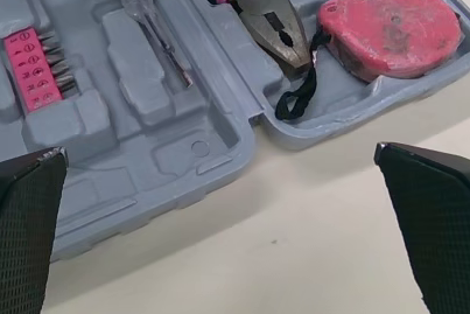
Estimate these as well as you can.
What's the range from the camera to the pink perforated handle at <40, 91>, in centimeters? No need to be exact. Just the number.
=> 21
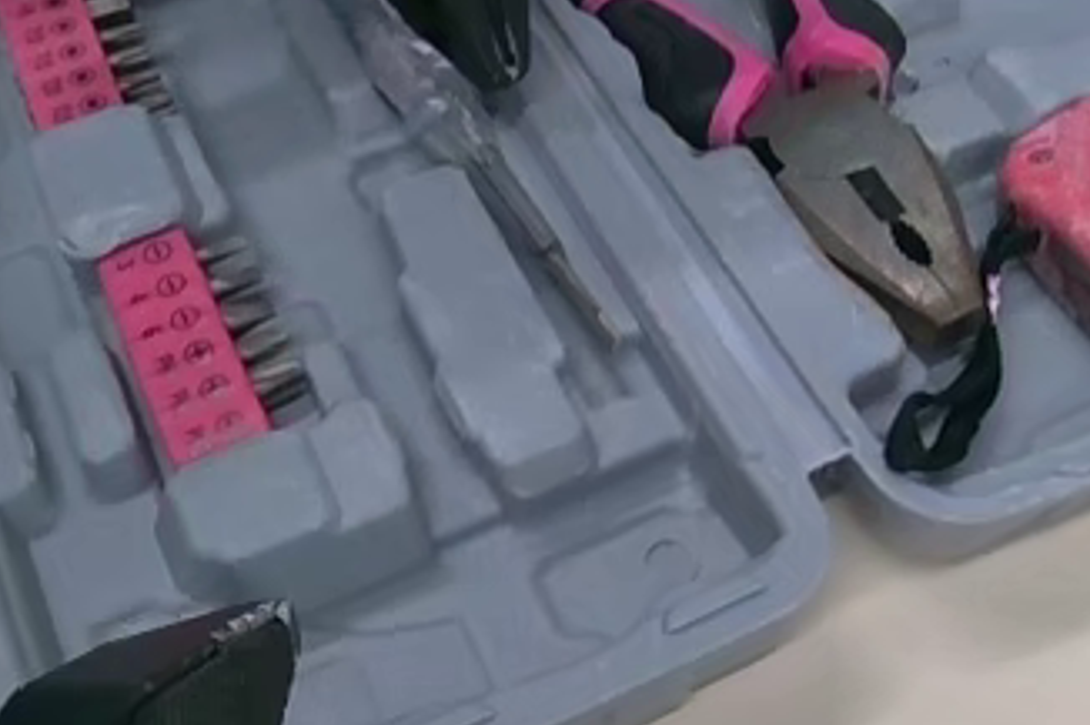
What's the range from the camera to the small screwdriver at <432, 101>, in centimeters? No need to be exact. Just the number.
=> 24
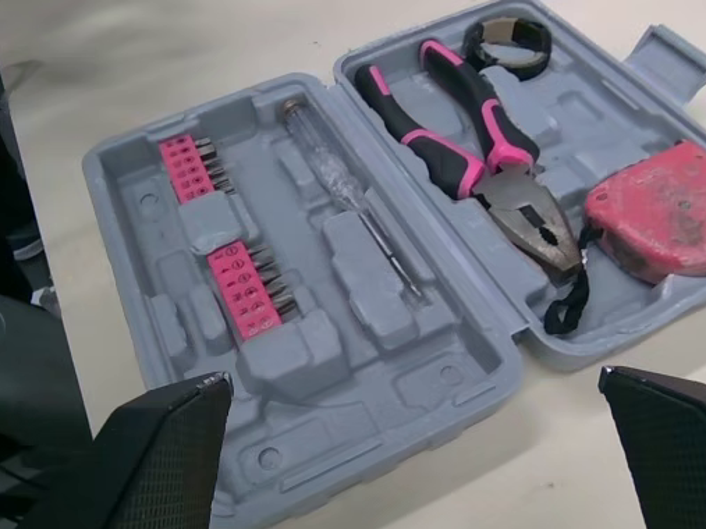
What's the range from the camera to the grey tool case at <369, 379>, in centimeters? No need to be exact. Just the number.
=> 20
